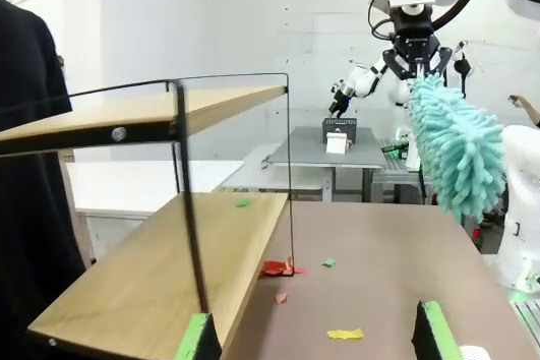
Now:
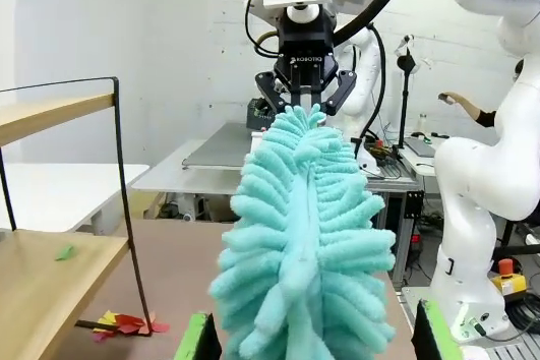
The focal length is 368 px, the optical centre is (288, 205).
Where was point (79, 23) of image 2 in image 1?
[156, 35]
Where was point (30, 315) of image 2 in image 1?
[236, 237]
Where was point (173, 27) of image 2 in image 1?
[238, 39]
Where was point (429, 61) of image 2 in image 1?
[482, 65]
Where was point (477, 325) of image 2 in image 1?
[538, 279]
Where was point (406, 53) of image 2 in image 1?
[461, 58]
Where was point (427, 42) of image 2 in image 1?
[478, 46]
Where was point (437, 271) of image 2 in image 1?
[505, 233]
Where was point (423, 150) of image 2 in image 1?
hidden
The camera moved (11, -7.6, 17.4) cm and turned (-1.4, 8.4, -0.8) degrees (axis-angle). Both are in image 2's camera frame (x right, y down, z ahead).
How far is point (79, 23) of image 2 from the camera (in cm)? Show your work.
Match in image 1: (156, 35)
Lens distortion: too large to triangulate
Depth ≈ 181.0 cm
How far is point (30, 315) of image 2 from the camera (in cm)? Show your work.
Match in image 1: (236, 237)
Lens distortion: too large to triangulate
Depth ≈ 27.6 cm
